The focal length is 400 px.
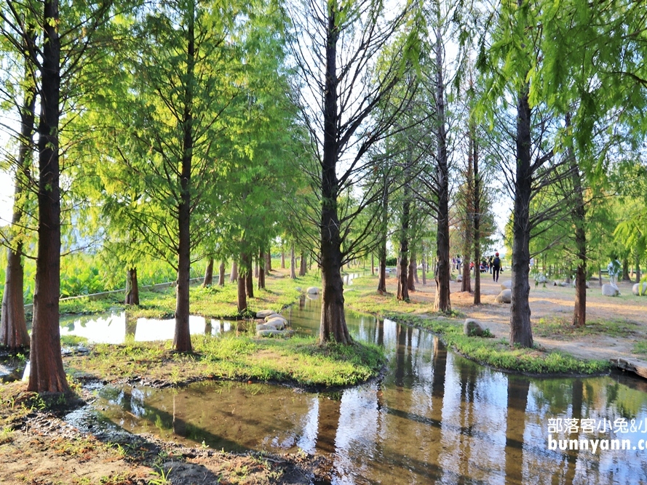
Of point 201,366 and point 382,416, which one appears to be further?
point 201,366

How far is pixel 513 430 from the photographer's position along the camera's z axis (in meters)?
5.76

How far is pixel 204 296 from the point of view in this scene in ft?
62.7

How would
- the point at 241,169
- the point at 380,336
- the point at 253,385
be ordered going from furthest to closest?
the point at 380,336, the point at 241,169, the point at 253,385

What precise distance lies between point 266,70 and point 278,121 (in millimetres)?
1116

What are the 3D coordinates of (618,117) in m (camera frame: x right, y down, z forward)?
(2.35, -1.00, 3.19)

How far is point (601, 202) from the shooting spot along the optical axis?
11.6 metres

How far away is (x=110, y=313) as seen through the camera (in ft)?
48.5

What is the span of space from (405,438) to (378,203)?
525 centimetres

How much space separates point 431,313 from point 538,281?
17.9 metres

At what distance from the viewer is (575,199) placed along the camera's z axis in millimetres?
10882

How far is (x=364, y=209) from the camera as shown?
32.6 ft

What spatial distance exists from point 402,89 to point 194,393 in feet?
26.8

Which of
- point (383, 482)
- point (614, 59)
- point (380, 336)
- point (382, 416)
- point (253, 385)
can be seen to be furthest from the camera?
point (380, 336)

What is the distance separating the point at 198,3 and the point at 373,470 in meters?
8.23

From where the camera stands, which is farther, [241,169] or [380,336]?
[380,336]

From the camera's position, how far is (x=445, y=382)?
8050mm

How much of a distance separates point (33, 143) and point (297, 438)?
5.68 metres

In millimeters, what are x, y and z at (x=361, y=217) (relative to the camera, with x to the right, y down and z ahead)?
(1208, -793, 12790)

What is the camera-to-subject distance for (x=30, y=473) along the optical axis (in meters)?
3.75

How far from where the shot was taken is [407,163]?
358 inches

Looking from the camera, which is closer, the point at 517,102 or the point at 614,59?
the point at 614,59

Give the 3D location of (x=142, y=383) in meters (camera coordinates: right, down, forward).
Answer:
(-3.20, 2.49, 7.06)
